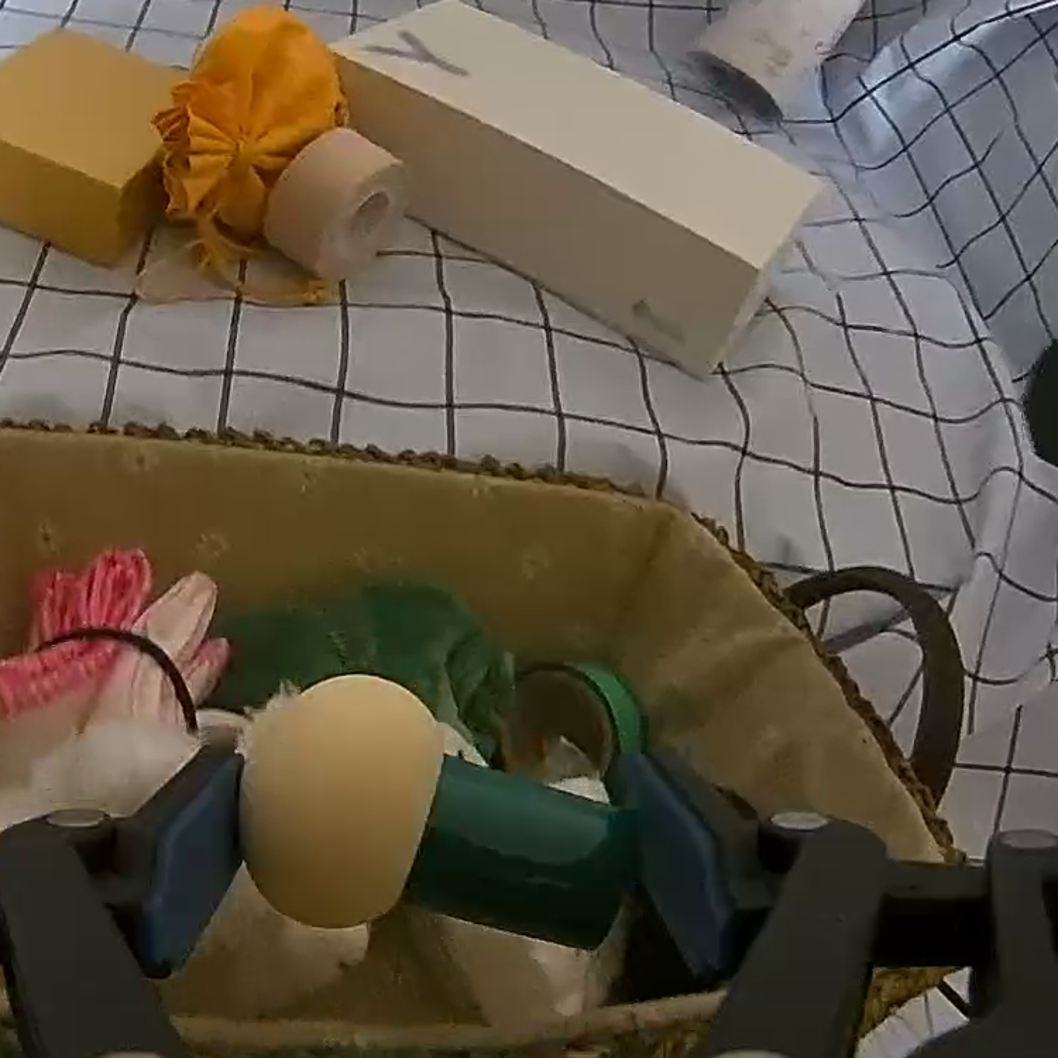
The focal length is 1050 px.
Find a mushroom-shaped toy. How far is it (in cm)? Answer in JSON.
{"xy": [423, 818], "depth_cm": 12.6}
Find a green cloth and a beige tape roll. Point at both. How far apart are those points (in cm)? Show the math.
Green cloth: pixel (380, 629), depth: about 28.1 cm
Beige tape roll: pixel (336, 195), depth: about 32.2 cm
Gap across the image: about 13.4 cm
Depth gap = 32.2 - 28.1 = 4.1 cm
Distance = sqrt(gap across the image^2 + depth gap^2) = sqrt(13.4^2 + 4.1^2) = 14.0 cm
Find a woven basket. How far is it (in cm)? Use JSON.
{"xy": [280, 478], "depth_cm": 28.8}
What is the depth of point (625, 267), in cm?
35.0
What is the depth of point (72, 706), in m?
0.212
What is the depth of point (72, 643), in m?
0.220
